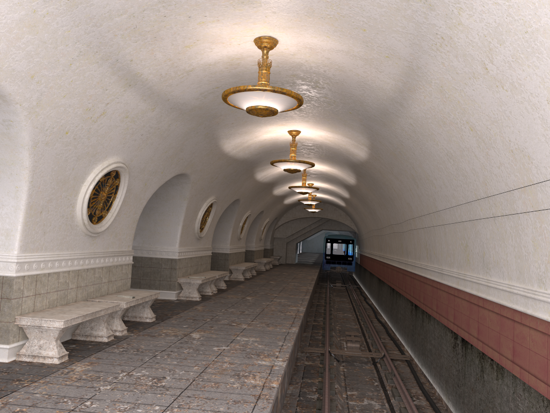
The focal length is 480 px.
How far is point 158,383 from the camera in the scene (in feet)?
16.4

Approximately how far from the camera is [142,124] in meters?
7.06

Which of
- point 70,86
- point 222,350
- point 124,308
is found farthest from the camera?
point 124,308

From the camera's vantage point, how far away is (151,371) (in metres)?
5.40

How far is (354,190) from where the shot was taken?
55.8 ft

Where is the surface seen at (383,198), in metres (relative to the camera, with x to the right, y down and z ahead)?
(2.99, -0.23, 13.08)

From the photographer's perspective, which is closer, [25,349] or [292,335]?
[25,349]

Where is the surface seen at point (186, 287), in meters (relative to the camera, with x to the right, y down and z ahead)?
(-2.16, 1.97, 11.55)

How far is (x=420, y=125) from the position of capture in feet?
21.1

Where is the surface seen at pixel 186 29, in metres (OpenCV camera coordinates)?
(-1.00, -1.99, 5.38)

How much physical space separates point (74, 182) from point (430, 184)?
17.8 feet

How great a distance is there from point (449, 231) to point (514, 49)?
4.51 meters

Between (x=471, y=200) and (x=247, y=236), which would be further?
(x=247, y=236)

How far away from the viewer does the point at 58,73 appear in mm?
4895

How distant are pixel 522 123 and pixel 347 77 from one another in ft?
9.71

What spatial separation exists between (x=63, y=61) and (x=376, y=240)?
637 inches

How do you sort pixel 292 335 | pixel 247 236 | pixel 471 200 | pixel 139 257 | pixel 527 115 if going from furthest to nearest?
1. pixel 247 236
2. pixel 139 257
3. pixel 292 335
4. pixel 471 200
5. pixel 527 115

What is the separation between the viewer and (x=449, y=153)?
612cm

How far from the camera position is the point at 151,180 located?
874cm

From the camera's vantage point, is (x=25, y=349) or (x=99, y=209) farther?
(x=99, y=209)

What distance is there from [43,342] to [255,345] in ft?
9.35

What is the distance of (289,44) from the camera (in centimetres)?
597

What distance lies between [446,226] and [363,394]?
11.2ft
